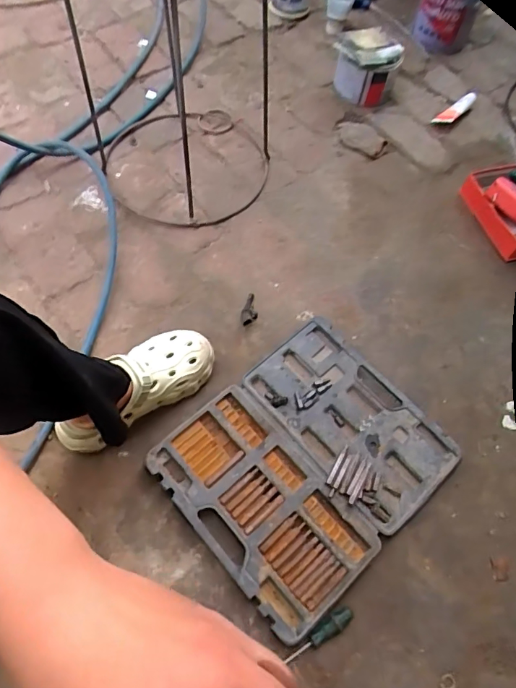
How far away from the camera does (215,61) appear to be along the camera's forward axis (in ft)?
4.007

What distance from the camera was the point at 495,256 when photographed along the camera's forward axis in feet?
3.076

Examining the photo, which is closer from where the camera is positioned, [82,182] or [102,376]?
[102,376]

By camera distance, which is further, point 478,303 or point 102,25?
point 102,25

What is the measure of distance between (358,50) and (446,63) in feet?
1.111

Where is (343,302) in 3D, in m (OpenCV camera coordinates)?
(0.164, -0.080, 0.869)

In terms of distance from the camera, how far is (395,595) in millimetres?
657

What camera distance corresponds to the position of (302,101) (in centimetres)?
113.7

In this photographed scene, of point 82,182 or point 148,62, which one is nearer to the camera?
point 82,182

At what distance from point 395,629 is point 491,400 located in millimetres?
403

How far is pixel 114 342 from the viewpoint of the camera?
2.602 feet

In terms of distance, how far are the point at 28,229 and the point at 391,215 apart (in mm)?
749

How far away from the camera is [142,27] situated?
55.29 inches

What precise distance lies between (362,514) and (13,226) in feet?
2.804

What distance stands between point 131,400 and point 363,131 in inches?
32.94

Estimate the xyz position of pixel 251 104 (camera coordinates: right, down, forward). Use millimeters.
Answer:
(-15, -595, 1126)

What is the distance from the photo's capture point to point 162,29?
123.1cm

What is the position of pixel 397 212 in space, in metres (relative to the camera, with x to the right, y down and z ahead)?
(0.300, -0.283, 0.973)

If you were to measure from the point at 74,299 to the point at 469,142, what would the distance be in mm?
965

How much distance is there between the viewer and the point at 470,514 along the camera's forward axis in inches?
27.68

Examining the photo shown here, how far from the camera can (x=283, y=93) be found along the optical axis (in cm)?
116.6

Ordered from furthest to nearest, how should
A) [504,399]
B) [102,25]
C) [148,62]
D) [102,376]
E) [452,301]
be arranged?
[102,25], [148,62], [452,301], [504,399], [102,376]

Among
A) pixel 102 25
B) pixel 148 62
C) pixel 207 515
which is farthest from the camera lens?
pixel 102 25
